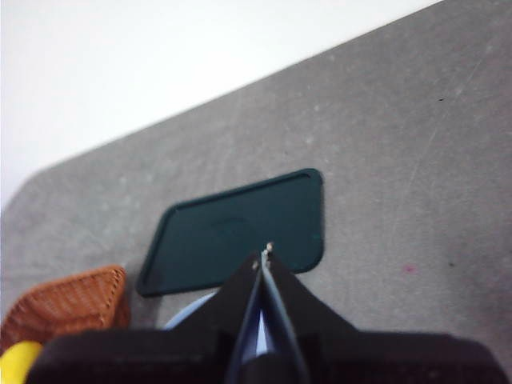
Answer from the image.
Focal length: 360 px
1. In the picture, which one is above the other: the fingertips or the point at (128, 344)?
the fingertips
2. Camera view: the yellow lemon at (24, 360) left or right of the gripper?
left
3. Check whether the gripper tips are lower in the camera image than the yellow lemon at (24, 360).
no
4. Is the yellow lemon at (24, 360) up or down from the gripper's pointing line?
down
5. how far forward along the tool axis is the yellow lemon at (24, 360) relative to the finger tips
204 millimeters
